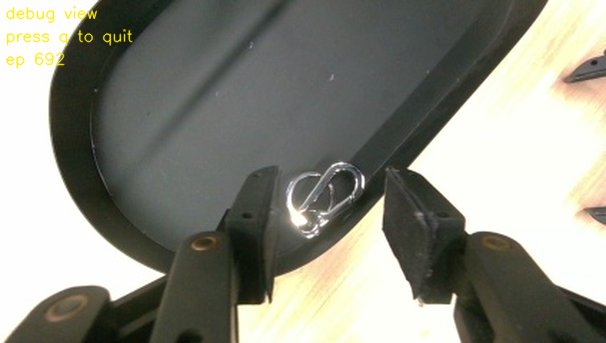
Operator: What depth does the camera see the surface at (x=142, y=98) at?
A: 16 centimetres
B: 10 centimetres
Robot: A
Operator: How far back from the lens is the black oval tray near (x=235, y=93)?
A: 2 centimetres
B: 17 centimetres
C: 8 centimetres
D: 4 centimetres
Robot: B
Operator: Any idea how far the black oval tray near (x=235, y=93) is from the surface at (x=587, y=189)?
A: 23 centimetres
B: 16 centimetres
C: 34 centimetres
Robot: A
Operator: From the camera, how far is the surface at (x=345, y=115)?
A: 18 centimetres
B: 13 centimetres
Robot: A
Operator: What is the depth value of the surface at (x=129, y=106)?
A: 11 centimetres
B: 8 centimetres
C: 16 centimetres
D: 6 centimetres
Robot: C
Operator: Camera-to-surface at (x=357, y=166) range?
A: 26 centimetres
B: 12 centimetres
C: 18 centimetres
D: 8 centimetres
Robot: C
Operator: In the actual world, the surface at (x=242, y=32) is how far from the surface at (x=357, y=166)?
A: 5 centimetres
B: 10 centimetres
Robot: B
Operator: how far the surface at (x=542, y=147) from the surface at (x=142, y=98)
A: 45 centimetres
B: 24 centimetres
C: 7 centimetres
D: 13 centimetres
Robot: B
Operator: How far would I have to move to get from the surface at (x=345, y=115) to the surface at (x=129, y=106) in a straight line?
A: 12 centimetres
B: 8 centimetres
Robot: A
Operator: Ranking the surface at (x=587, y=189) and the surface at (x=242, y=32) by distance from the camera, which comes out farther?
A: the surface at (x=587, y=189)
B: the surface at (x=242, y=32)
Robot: A
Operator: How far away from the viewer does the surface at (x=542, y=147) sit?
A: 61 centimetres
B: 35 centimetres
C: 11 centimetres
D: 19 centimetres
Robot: D
